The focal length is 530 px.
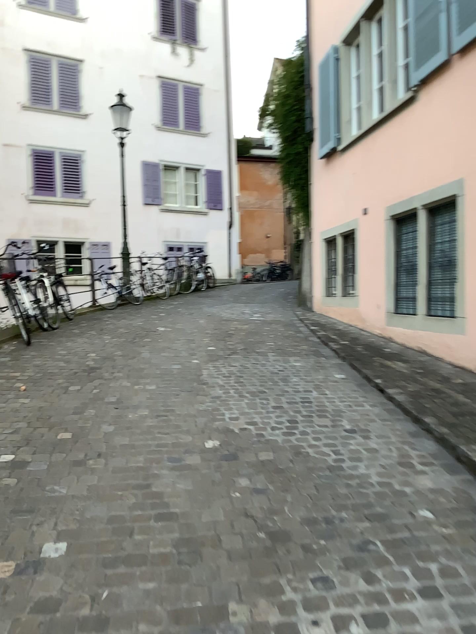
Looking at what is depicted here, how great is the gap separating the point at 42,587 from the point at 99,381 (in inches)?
101

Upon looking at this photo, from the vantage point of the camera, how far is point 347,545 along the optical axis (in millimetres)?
2152

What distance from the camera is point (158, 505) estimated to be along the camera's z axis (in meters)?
2.43

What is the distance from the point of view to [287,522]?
7.59ft

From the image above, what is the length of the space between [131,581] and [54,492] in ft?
2.62

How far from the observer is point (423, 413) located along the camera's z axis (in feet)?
11.8

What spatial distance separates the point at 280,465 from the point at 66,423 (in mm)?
1449

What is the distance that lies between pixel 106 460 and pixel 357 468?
53.6 inches

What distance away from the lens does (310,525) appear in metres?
2.30

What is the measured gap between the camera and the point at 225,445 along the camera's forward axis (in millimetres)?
3125

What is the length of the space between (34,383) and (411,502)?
10.0ft

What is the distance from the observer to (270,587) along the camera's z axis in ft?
6.22

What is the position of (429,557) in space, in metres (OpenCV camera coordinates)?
(0.75, 0.97, 2.07)

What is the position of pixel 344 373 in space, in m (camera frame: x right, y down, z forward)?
(0.97, 0.58, 4.77)

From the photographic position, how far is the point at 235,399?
4004 millimetres

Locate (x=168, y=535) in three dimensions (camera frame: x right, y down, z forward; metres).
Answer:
(-0.29, 0.94, 2.20)

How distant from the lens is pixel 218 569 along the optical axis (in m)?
1.99
